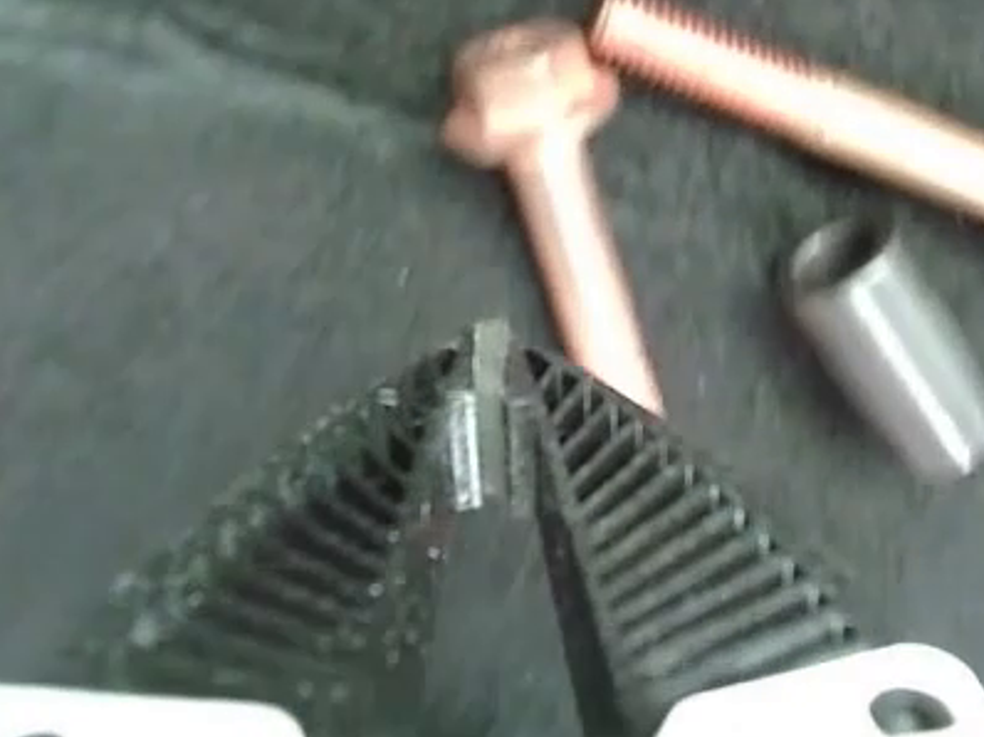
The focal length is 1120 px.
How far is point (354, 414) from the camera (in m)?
0.110
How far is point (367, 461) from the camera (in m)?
0.105
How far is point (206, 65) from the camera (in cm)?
12.4
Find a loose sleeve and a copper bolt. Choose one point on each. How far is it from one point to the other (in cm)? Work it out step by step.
Loose sleeve: pixel (896, 347), depth: about 12.8 cm
Copper bolt: pixel (555, 191), depth: about 12.3 cm
Gap across the image: about 4.3 cm
Depth gap = 12.8 - 12.3 = 0.5 cm
Distance = sqrt(gap across the image^2 + depth gap^2) = sqrt(4.3^2 + 0.5^2) = 4.3 cm
